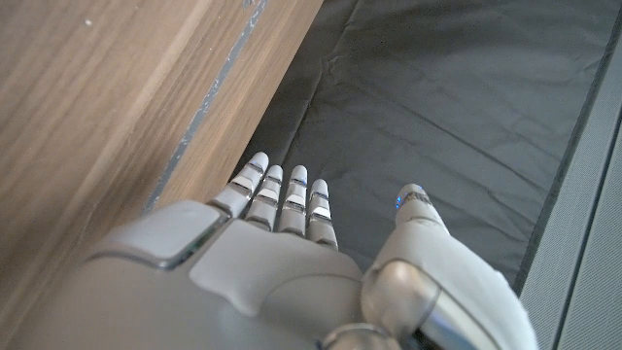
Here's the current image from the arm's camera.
Operator: Estimate how far from the lens point (82, 110) is.
A) 22.6 cm
B) 86.0 cm
C) 11.6 cm
D) 44.1 cm
Robot: C
Operator: Please tell me whether point (217, 41) or point (98, 71) is farther from the camera.
A) point (217, 41)
B) point (98, 71)
Robot: A
Operator: Which is closest to the camera between point (172, 64) and point (112, 114)?
A) point (112, 114)
B) point (172, 64)
Robot: A
Operator: Estimate the camera's range to point (177, 26).
A) 71.9 cm
B) 15.0 cm
C) 25.3 cm
D) 42.6 cm
Robot: B
Operator: Point (289, 111) is how far from the camera?
A) 26.5 cm
B) 54.4 cm
Robot: B
Operator: How far is point (82, 110) to point (112, 114), in centimeters?
Robot: 1.9 cm
Operator: For the log: distance between point (177, 26) and point (289, 111)?
A) 82.5 cm
B) 349.0 cm
C) 40.1 cm
D) 169.7 cm
Robot: C
